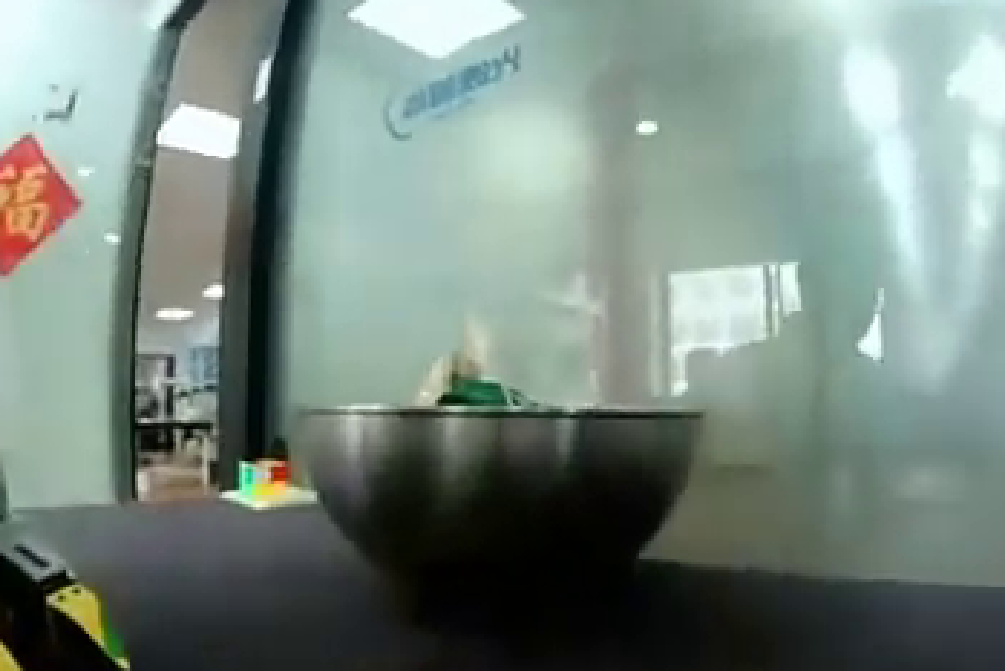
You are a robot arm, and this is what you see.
Pulled directly away from the camera, would the red sign at (18, 200) lead the way ahead of the company logo at (447, 93)?
a) yes
b) no
=> a) yes
To make space for a caption beside the red sign at (18, 200), away from the company logo at (447, 93), should the image be padded on the right or left edge?
a) right
b) left
=> b) left
If the gripper is at the image centre, which way, left or right, must it move in the image to reach the red sign at (18, 200)?
a) right
b) left
=> b) left
In a depth map coloured red for near and blue for far, would the company logo at (447, 93) be redder than the red sign at (18, 200)?
a) yes
b) no
=> a) yes
